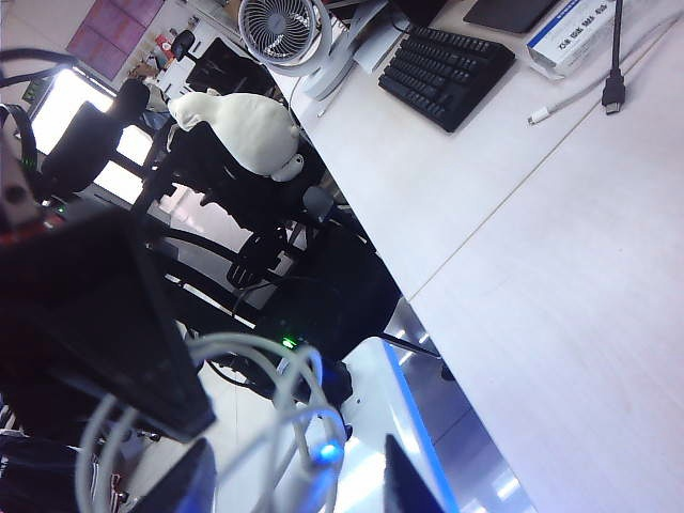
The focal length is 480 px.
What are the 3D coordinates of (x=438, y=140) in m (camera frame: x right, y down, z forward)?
(0.138, -0.174, 0.741)

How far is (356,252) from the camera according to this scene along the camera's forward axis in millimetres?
1451

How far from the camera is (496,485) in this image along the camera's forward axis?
117.3cm

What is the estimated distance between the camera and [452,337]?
1.649 feet

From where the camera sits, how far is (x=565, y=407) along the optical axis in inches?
14.77

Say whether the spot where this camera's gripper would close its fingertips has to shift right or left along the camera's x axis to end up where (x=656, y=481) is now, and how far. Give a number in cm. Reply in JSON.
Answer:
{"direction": "right", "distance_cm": 20.3}

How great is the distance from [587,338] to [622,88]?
0.886ft

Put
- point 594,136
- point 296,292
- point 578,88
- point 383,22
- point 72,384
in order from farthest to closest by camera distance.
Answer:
1. point 296,292
2. point 383,22
3. point 578,88
4. point 594,136
5. point 72,384

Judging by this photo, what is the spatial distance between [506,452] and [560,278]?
0.525 ft

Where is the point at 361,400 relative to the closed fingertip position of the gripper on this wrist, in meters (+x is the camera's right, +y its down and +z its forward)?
(0.025, 0.129, 0.461)

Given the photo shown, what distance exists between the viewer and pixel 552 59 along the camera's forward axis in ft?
1.938

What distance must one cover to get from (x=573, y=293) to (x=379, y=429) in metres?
0.238

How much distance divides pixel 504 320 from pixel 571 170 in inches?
6.79

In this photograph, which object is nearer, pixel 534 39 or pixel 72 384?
pixel 72 384

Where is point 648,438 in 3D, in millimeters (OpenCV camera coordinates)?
(198, 121, 321)

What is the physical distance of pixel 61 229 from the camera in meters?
0.160

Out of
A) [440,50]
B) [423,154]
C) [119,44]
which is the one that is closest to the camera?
[423,154]

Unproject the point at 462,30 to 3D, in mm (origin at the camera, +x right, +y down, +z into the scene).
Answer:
(207, -407, 885)

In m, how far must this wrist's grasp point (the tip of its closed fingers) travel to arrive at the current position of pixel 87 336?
0.087

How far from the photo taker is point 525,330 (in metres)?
0.440

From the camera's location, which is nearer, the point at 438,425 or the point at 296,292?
the point at 438,425

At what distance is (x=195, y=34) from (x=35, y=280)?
16.686 ft

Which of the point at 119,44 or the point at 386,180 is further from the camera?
the point at 119,44

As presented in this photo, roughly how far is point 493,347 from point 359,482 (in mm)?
194

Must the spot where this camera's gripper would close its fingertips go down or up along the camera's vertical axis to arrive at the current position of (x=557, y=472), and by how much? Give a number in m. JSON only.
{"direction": "down", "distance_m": 0.121}

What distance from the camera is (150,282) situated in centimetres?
15.9

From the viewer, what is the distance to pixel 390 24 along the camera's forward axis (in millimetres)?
1196
